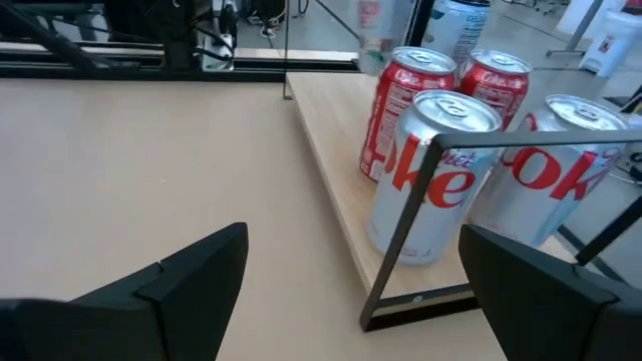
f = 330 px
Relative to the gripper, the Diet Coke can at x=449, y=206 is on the right.
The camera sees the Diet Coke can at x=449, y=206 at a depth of 210 mm.
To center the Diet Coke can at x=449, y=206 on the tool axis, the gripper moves 70 mm right and 33 mm down.
